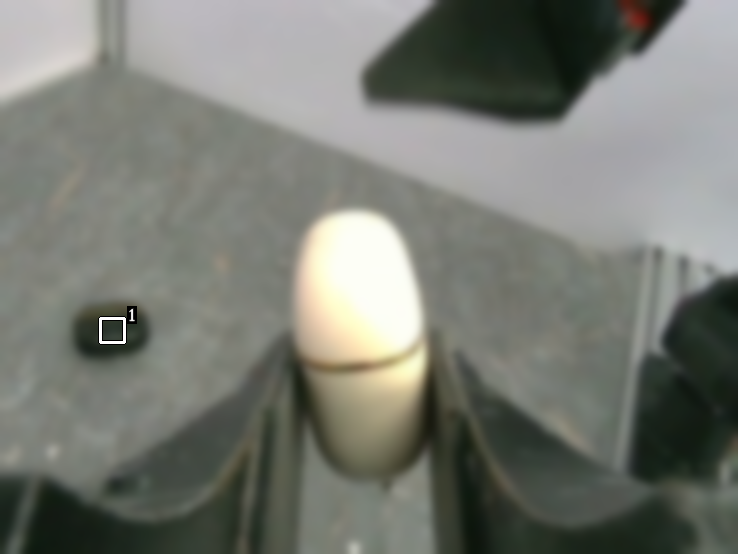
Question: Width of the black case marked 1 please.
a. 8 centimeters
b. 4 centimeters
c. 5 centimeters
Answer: c.

